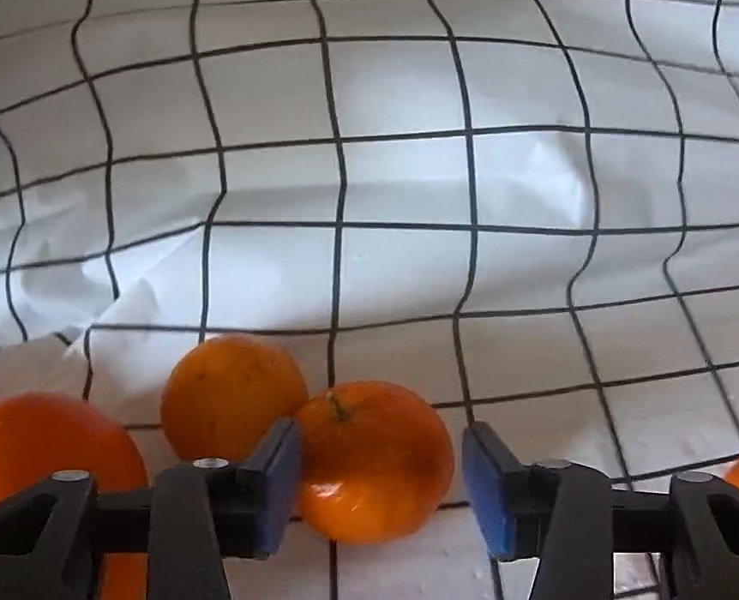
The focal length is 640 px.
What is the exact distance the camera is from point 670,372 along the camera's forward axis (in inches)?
8.57

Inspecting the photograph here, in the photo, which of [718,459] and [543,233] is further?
[543,233]

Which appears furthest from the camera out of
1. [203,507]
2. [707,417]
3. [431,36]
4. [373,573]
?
[431,36]

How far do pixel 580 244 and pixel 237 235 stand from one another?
12.6 centimetres

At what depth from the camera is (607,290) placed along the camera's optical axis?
0.24 metres

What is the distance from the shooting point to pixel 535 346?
23.4cm

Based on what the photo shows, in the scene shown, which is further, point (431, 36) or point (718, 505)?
point (431, 36)

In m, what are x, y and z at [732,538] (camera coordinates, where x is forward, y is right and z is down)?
(0.074, 0.050, 0.034)

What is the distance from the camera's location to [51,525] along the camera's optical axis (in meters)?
0.07

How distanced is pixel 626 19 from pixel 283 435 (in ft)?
0.78

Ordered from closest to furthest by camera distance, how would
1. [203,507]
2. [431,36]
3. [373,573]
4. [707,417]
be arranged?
[203,507] < [373,573] < [707,417] < [431,36]

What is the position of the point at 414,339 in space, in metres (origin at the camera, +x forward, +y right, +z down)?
(0.236, 0.016, 0.015)

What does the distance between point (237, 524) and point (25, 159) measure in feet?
0.69

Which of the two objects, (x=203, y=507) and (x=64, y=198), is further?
(x=64, y=198)

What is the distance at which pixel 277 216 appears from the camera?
22.8cm

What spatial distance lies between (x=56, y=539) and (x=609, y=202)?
0.21 metres

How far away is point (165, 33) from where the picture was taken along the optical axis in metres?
0.21

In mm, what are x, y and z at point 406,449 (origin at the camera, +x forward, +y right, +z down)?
(166, 10, 39)

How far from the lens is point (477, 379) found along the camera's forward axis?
22.6cm

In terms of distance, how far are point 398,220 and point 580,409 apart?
0.09 meters

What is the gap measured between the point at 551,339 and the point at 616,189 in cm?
6.3

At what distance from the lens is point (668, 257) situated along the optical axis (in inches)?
9.71

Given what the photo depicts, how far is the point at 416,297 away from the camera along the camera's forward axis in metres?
0.23
